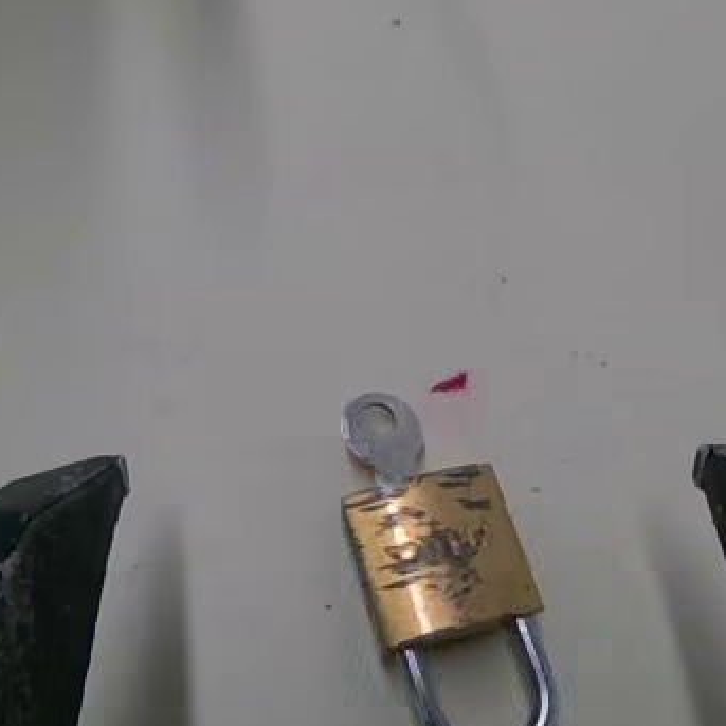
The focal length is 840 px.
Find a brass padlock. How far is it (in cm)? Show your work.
Location: (441, 561)
Edges: (370, 604), (522, 551)
Size in the image = sqrt((522 - 370)**2 + (604 - 551)**2) = 161 px
True size ~ 2.2 cm
Depth = focal length * true size / size in the image = 840 * 2.2 / 161 = 11.5 cm
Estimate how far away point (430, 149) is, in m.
0.158
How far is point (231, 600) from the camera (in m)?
0.117
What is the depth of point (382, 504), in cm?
11.7
